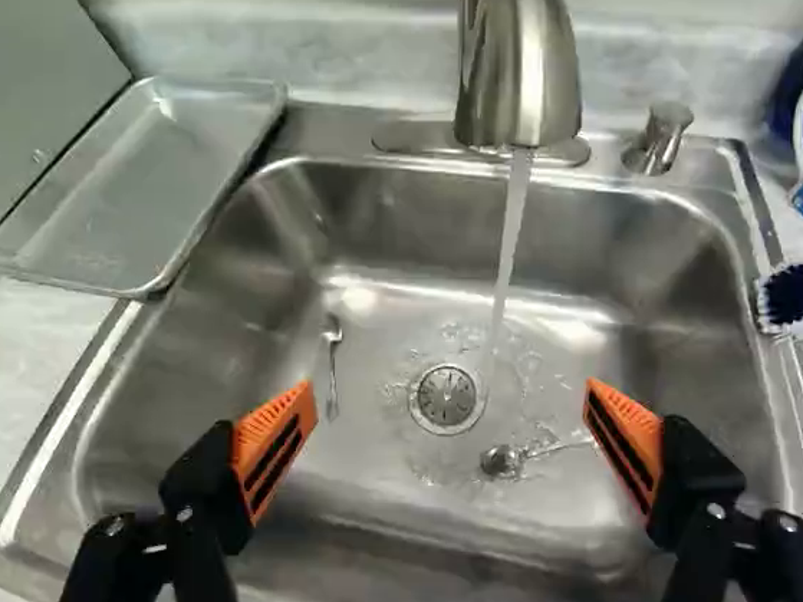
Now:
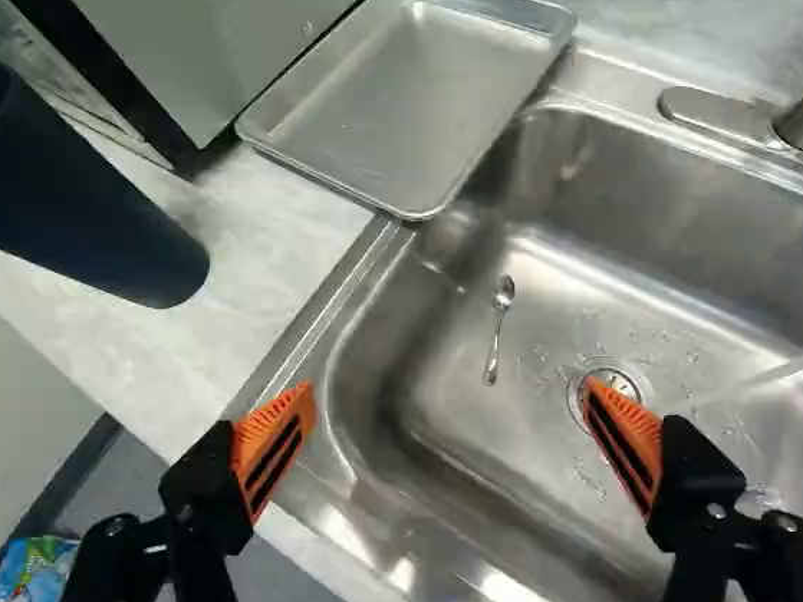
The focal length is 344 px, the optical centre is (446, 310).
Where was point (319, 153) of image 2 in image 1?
[64, 259]
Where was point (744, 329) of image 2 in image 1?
[536, 295]
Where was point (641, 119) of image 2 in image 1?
[357, 156]
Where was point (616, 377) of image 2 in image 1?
[452, 372]
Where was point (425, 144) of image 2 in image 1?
[166, 224]
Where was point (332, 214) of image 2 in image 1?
[79, 312]
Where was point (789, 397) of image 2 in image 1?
[590, 340]
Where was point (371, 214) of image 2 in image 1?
[114, 300]
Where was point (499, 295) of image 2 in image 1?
[325, 333]
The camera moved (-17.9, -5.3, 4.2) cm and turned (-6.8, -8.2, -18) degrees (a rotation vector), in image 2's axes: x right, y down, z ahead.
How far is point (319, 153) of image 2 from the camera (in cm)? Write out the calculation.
Match in image 1: (64, 259)
Lens distortion: too large to triangulate
Depth by eye: about 34.5 cm
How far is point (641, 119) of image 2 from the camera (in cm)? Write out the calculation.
Match in image 1: (357, 156)
Lens distortion: small
Corrected for the turn = (357, 156) rotated by (6.8, 8.2, 18) degrees = (464, 94)
Disparity in x = 464 - 641 = -177 px
Pixels from centre = 464 - 446 = 18 px
Depth = (focal length * move right - pixels from centre * move ahead) / disparity = (344 * (-17.9) - 18 * 4.2) / (-177) = (-6157.6 - 75.6) / (-177) = -6233.2 / (-177) = 35.2 cm
